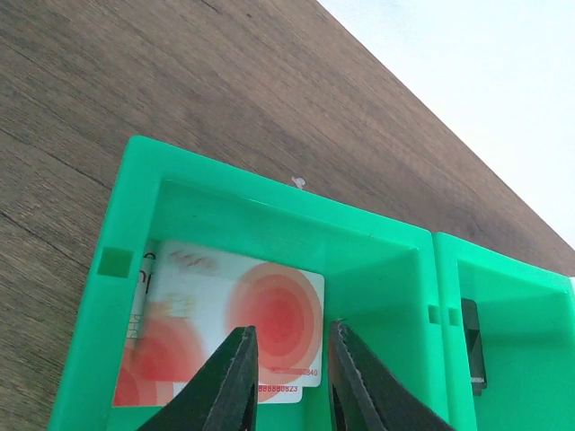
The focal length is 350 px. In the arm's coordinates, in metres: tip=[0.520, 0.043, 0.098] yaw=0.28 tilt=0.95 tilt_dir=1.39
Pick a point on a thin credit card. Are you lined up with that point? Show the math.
Thin credit card: pixel (208, 292)
Going straight down, the gripper lands at: (213, 351)
Gap right in the image ≈ -0.004 m
Gap up in the image ≈ 0.024 m
Image right, in the arm's axes = (cos(yaw), sin(yaw)) = (cos(0.28), sin(0.28)) = (0.961, 0.276)
Image up, in the arm's axes = (-sin(yaw), cos(yaw)) = (-0.276, 0.961)
Move = gap right × image right + gap up × image up = -0.004 × (0.961, 0.276) + 0.024 × (-0.276, 0.961) = (-0.010, 0.022) m
Target = tip + move = (0.520, 0.043) + (-0.010, 0.022) = (0.510, 0.065) m
Distance to move = √((-0.010)² + 0.022²) = 0.024 m
Lined up (within 0.02 m)? 0.024 ≥ 0.02, so no
